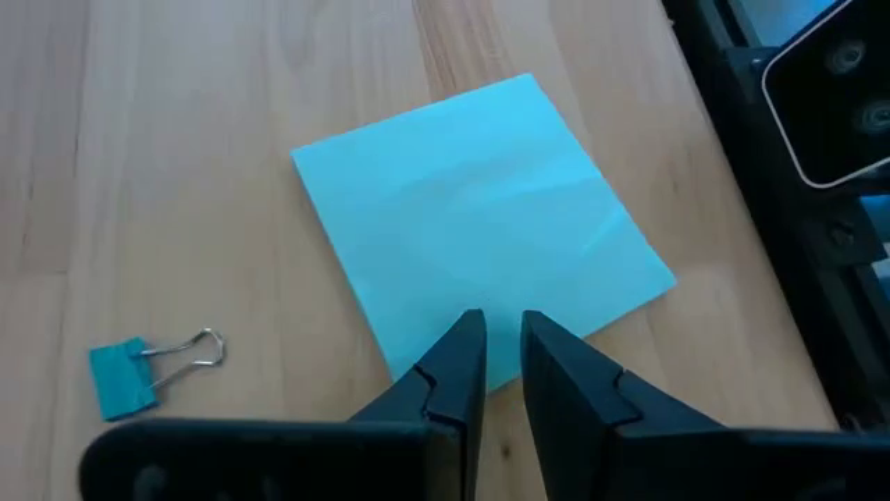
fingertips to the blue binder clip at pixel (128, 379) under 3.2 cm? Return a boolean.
false
